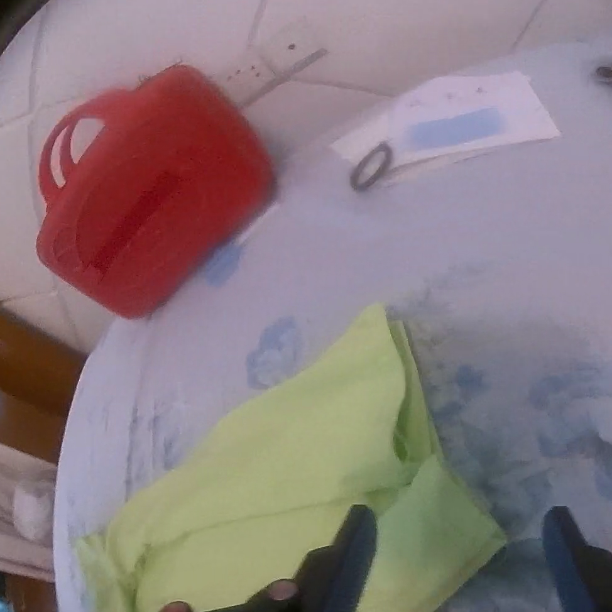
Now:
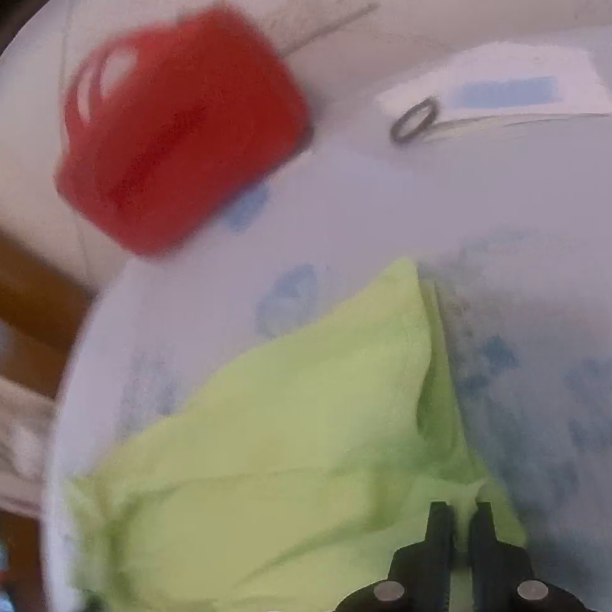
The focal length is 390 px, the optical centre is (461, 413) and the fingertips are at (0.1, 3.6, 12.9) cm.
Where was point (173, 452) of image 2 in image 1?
[179, 503]
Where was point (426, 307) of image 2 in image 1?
[398, 347]
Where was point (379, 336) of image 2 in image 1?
[358, 377]
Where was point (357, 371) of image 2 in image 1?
[346, 410]
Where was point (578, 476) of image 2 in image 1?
[551, 483]
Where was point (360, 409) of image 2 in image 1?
[353, 444]
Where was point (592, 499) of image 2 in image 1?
[566, 502]
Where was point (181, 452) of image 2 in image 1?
[191, 500]
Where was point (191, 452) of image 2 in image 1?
[200, 499]
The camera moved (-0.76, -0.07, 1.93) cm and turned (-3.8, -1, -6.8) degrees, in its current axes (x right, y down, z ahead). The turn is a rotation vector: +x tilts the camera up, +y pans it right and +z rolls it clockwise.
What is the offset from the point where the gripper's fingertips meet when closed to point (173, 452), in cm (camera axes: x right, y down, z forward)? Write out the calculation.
Match in image 1: (179, 503)
Lens distortion: too large to triangulate
Depth by eye ≈ 22.2 cm
Right of the camera ≈ -20.7 cm
Down from the camera ≈ 2.8 cm
Offset = (right, down, depth) − fingertips = (-20.7, 2.8, 22.2) − (0.1, 3.6, 12.9) = (-20.8, -0.8, 9.3) cm
Would closing now pinch that exact spot? no
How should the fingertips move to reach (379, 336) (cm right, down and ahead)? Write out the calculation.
Match in image 1: (358, 377)
Lens distortion: small
With the camera's turn undone = (358, 377) rotated by (3.8, 1, 6.8) degrees = (371, 339)
Parallax in x = 371 − 379 = -8 px, too small to triangulate
Depth by eye ≈ 18.7 cm
Right of the camera = (x − centre x) × depth ÷ focal length = (379 − 461) × 18.7 ÷ 390 = -3.9 cm
Down from the camera = (y − centre y) × depth ÷ focal length = (336 − 413) × 18.7 ÷ 390 = -3.7 cm
Offset = (right, down, depth) − fingertips = (-3.9, -3.7, 18.7) − (0.1, 3.6, 12.9) = (-4.0, -7.3, 5.8) cm
Would closing now pinch that exact spot? no
